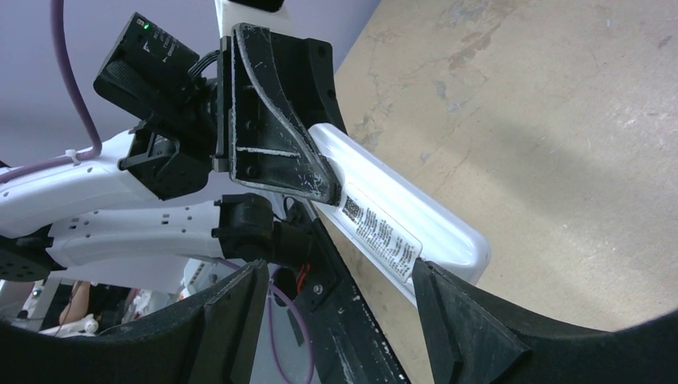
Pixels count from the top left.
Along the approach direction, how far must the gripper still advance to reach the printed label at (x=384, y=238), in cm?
1.8 centimetres

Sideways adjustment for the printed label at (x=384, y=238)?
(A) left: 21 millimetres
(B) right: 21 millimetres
(B) right: 21 millimetres

